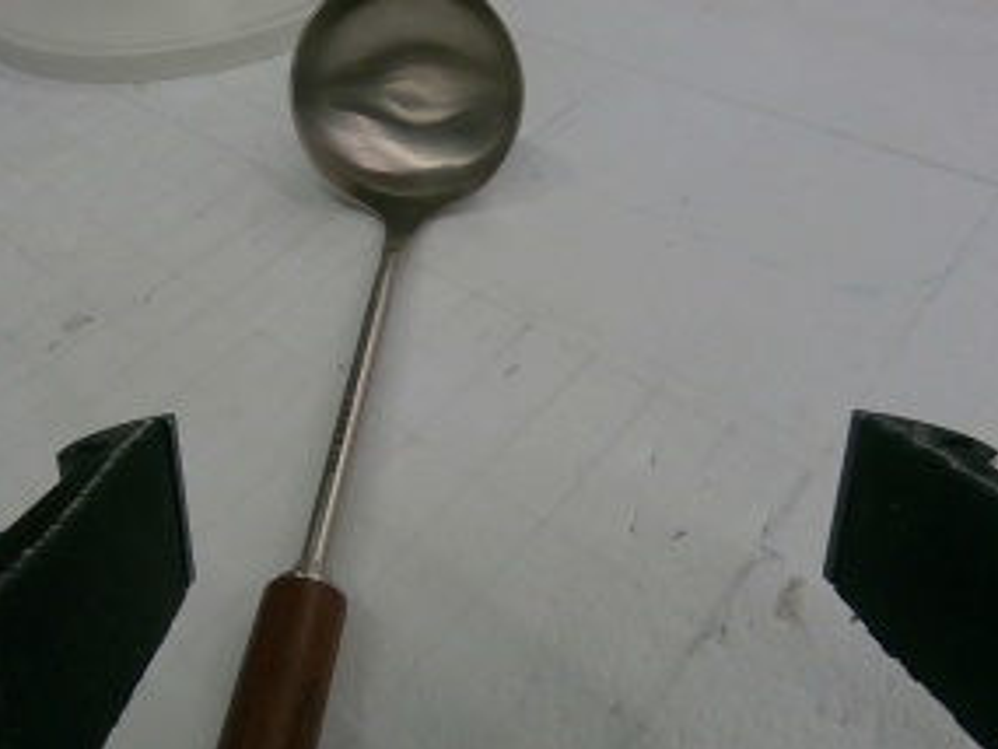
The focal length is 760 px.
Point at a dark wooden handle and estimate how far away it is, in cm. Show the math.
Position in the image: (271, 712)
Edges: (232, 701), (320, 726)
Apparent size = √((320 - 232)² + (726 - 701)²) = 91 px
True size ≈ 1.6 cm
Distance = focal length · true size / apparent size = 760 · 1.6 / 91 = 13.4 cm
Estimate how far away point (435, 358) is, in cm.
20.0
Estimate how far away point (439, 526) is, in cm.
16.8
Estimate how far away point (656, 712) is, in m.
0.139
